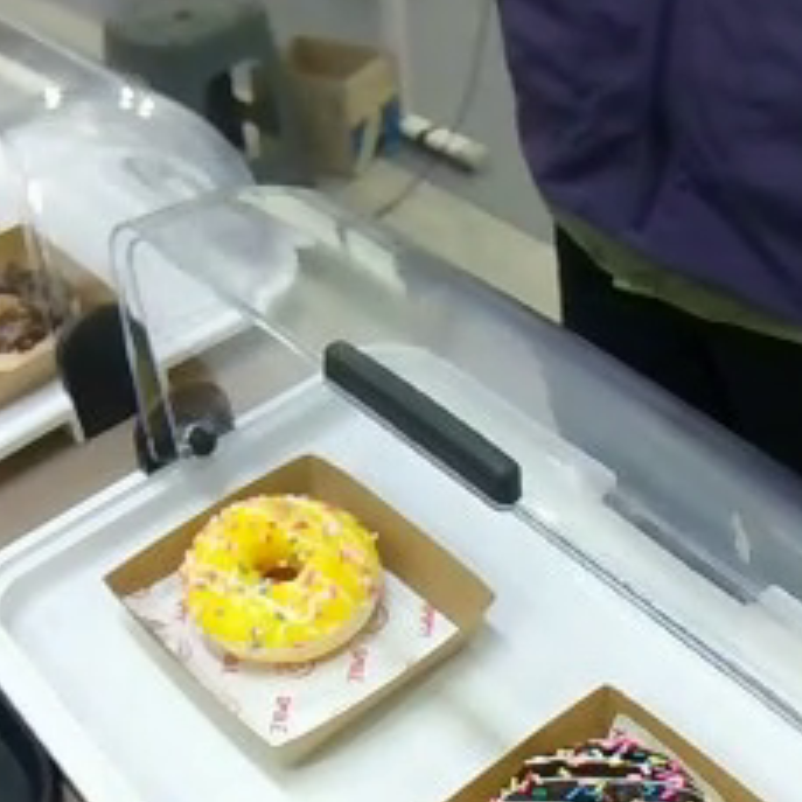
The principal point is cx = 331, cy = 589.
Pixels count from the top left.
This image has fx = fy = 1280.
1. What translation vector, in mm, points from the camera to the yellow donut? Axes: x right, y down, z forward.
(-21, -9, 583)
